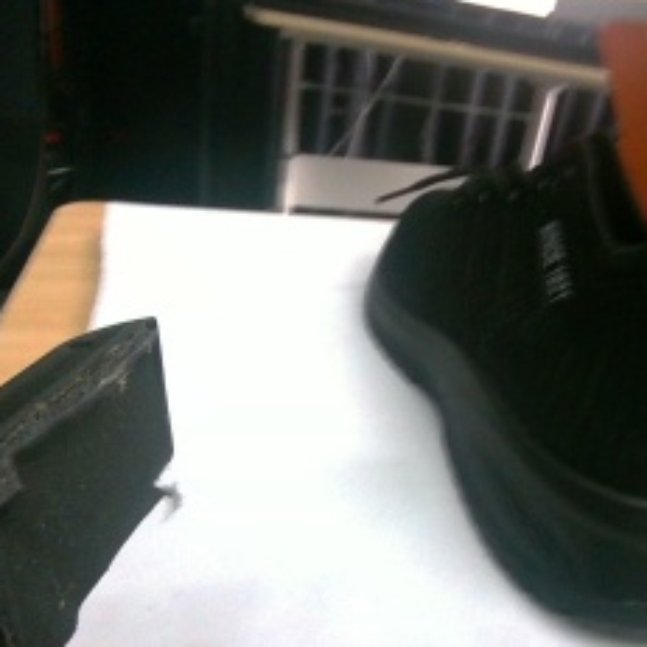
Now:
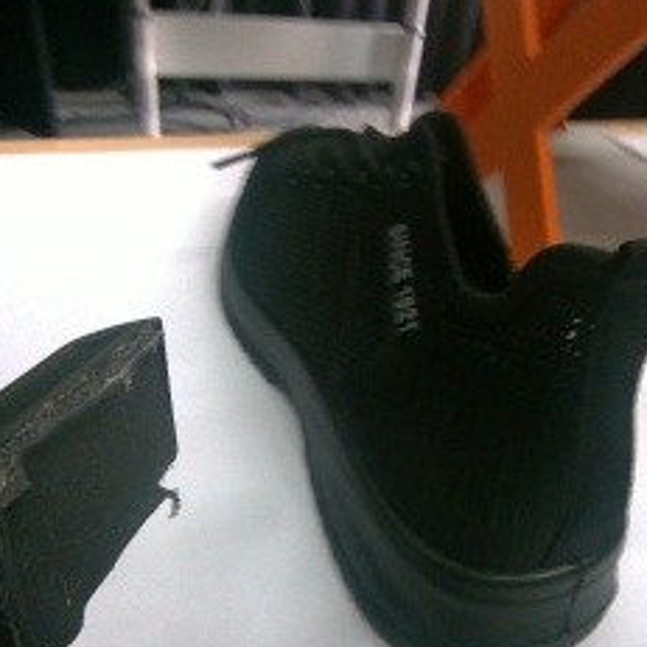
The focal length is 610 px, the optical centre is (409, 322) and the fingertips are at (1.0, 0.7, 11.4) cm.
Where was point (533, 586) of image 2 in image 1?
out of view
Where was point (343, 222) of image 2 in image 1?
[498, 224]
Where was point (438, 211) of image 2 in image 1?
[590, 201]
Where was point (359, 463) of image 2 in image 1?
[508, 418]
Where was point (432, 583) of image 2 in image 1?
[582, 510]
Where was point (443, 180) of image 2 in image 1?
[596, 179]
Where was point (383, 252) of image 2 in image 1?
[536, 245]
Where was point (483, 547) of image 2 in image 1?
[638, 471]
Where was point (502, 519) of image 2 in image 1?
out of view
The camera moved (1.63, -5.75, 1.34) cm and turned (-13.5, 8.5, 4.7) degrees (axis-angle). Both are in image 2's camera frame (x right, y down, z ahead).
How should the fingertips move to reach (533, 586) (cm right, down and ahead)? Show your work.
Same point in image 1: out of view, so can't triangulate
Estimated depth ≈ 15.1 cm
Right of the camera = (x - centre x) × depth / focal length = (533 - 409) × 15.1 / 610 = 3.1 cm
Down from the camera = (y - centre y) × depth / focal length = (586 - 322) × 15.1 / 610 = 6.5 cm
Offset = (right, down, depth) - fingertips = (3.1, 6.5, 15.1) - (1.0, 0.7, 11.4) = (2.1, 5.8, 3.7) cm
Between the fingers? no
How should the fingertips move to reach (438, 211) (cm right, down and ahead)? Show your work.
Same point in image 1: (590, 201)
Lens distortion: small
Corrected for the turn = (590, 201) rotated by (13.5, -8.5, -4.7) degrees = (488, 36)
Parallax in y = 36 - 211 = -175 px
Pixels from centre = 36 - 322 = -286 px
Depth = (focal length × move down - pixels from centre × move ahead) / parallax = (610 × (-5.75) - (-286) × 1.34) / (-175) = (-3507.5 - (-383.24)) / (-175) = -3124.26 / (-175) = 17.9 cm
Right of the camera = (x - centre x) × depth / focal length = (438 - 409) × 17.9 / 610 = 0.9 cm
Down from the camera = (y - centre y) × depth / focal length = (211 - 322) × 17.9 / 610 = -3.3 cm
Offset = (right, down, depth) - fingertips = (0.9, -3.3, 17.9) - (1.0, 0.7, 11.4) = (-0.1, -4.0, 6.5) cm
Between the fingers? no
